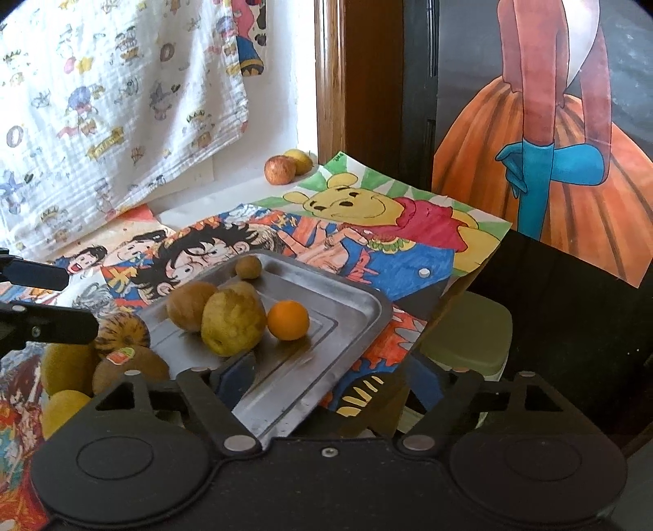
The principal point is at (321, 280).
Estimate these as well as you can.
- Determine the vector, in cm, from the camera's origin to the red apple, with components along x forward, y left, z up.
= (56.1, 9.6, 21.6)
